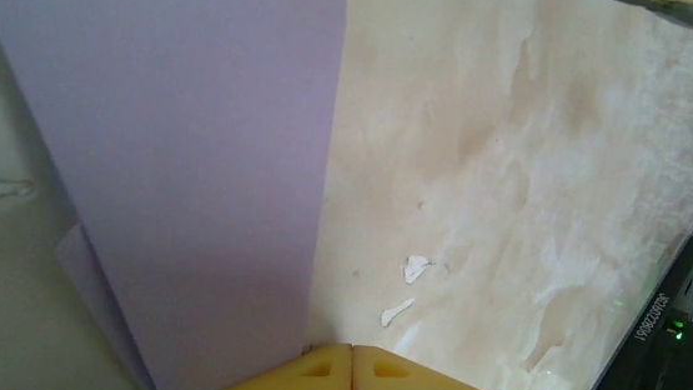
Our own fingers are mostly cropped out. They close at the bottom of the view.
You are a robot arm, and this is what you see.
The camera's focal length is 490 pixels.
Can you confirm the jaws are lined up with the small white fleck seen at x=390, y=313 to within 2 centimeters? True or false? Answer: true
